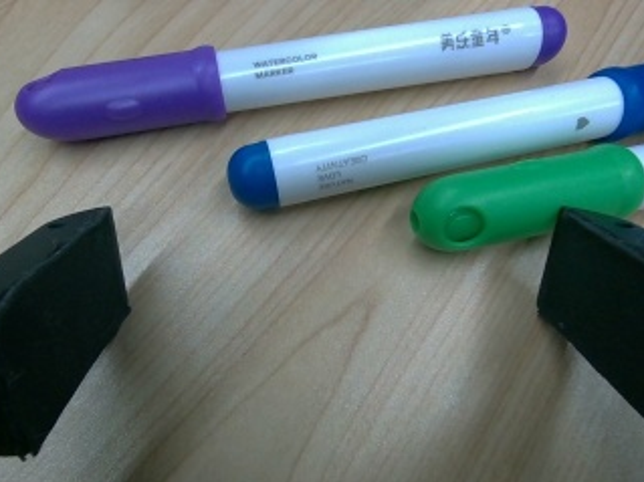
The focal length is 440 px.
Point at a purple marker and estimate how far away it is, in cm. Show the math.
Pixel: (180, 87)
Edge pixels: (17, 111), (567, 31)
Span in pixels = sqrt((567 - 17)^2 + (111 - 31)^2) = 556 px
Physical span: about 13.4 cm
Depth = focal length * physical span / span in pixels = 440 * 13.4 / 556 = 10.6 cm
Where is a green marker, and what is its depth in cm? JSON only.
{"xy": [493, 206], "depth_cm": 8.9}
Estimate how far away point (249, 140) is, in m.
0.112
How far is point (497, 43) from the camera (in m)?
0.107
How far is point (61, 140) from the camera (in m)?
0.104
